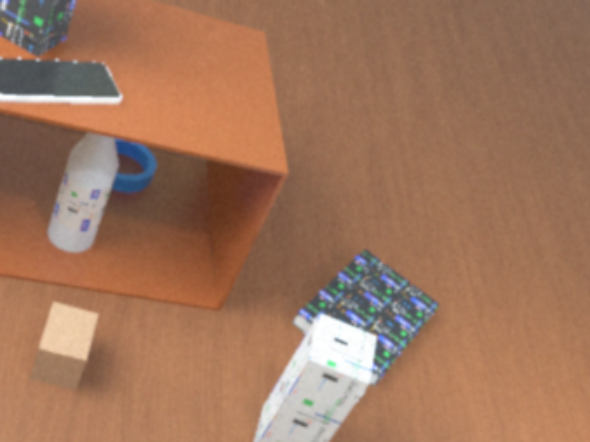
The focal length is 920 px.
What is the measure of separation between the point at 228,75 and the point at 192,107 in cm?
10.3

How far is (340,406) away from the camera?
1046 mm

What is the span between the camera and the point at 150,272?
127.1 cm

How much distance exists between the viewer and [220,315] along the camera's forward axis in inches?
49.92

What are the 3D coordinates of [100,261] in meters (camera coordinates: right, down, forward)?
(-0.261, 0.055, 1.250)

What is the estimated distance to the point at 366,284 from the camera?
1398mm

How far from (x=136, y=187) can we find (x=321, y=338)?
18.14 inches

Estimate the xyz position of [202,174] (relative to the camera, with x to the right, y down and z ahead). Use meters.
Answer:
(-0.145, -0.072, 1.463)

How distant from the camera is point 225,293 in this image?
124.8cm

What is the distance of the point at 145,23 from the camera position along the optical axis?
4.040ft

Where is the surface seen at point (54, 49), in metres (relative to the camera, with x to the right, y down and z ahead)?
(-0.284, -0.203, 1.116)

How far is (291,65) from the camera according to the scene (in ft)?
5.96

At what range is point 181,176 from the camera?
144.1cm

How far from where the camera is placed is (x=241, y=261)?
1210 mm

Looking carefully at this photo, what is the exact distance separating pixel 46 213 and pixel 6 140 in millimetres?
150
